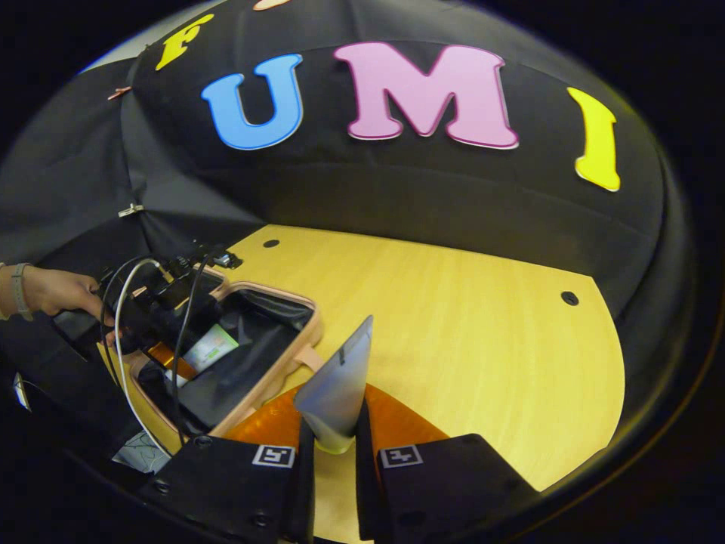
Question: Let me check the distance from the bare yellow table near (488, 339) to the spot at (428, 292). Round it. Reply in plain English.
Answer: Around 7 in.

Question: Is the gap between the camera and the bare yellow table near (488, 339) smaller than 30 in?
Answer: Yes

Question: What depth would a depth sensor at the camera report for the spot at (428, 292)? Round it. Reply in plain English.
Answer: Roughly 20 in.

